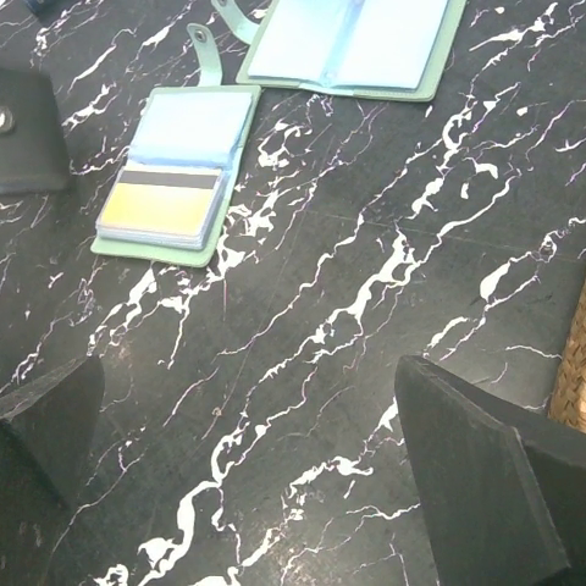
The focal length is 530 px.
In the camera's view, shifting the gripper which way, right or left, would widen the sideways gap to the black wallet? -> Right
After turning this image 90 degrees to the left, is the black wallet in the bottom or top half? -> Bottom
